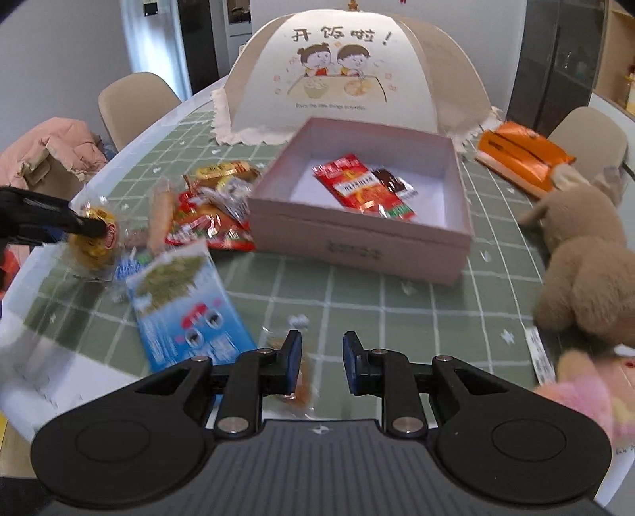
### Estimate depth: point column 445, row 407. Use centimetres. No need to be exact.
Approximately 7 centimetres.

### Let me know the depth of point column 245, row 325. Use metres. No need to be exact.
Estimated at 0.25 metres.

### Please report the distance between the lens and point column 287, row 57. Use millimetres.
I'd say 432 millimetres.

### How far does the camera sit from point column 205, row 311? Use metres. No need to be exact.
0.22 metres, roughly.

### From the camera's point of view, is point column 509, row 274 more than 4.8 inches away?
Yes.

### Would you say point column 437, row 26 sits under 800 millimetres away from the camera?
No.

